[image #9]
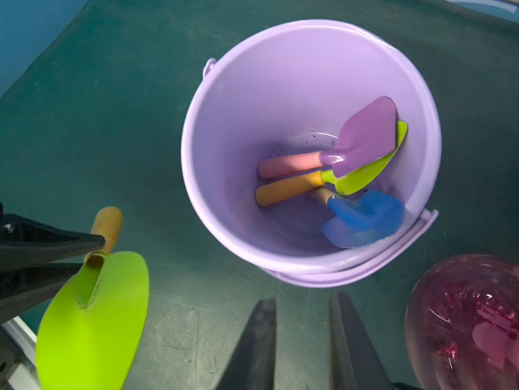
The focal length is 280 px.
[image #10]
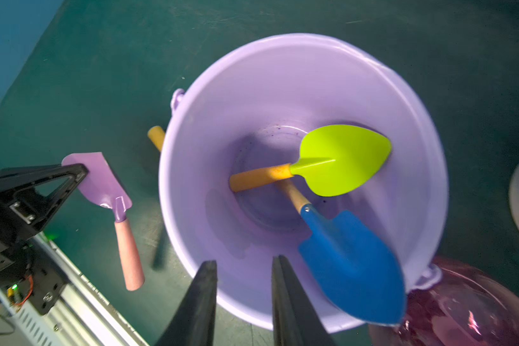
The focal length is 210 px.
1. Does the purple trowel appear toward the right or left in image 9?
Right.
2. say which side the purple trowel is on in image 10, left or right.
Left.
